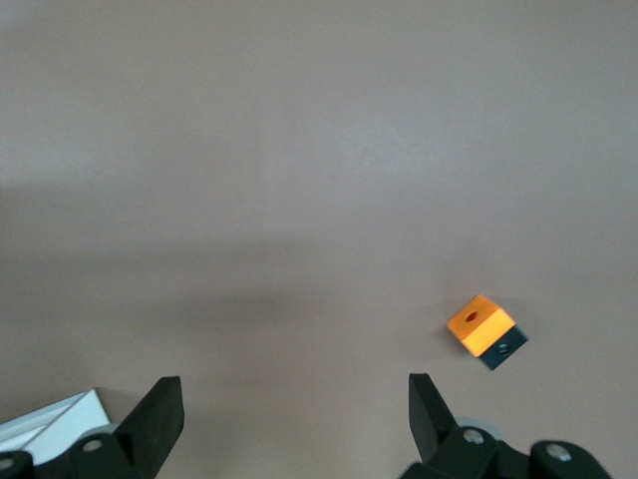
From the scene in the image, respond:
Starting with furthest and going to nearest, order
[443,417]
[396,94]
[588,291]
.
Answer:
[588,291] > [396,94] > [443,417]

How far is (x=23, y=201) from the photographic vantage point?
59.9cm

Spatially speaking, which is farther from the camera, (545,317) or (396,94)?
(545,317)

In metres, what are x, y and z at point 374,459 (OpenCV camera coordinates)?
(0.090, 0.371, 0.651)

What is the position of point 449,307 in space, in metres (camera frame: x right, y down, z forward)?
(0.202, 0.106, 0.611)

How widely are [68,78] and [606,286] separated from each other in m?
0.887

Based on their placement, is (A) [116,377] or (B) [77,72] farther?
(A) [116,377]

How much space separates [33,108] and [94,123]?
0.309ft

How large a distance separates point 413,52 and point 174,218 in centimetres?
43.5

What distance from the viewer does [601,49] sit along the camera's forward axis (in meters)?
0.553

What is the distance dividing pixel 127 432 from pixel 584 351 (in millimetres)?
709

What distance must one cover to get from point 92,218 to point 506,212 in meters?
0.644

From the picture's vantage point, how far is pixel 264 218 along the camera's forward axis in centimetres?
59.7

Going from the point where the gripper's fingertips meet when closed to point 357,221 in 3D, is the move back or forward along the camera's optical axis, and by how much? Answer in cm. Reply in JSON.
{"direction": "forward", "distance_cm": 43.1}

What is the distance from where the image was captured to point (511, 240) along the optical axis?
59.4cm

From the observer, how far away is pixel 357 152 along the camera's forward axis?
22.84 inches

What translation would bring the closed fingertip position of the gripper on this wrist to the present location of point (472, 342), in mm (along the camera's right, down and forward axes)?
(224, 85, 381)

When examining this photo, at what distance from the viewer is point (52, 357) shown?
2.082ft

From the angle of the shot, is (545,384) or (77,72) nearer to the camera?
(77,72)

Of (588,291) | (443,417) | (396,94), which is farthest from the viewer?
(588,291)

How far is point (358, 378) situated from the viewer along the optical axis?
2.069 ft

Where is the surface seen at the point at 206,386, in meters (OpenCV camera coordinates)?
(-0.190, 0.242, 0.637)

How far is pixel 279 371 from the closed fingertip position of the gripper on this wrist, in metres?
0.496

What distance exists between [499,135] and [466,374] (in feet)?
1.249

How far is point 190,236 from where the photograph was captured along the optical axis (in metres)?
0.603

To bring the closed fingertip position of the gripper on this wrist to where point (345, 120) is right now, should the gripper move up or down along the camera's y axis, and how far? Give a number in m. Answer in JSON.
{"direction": "up", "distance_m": 0.239}

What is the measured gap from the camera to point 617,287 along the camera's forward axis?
1.973 feet
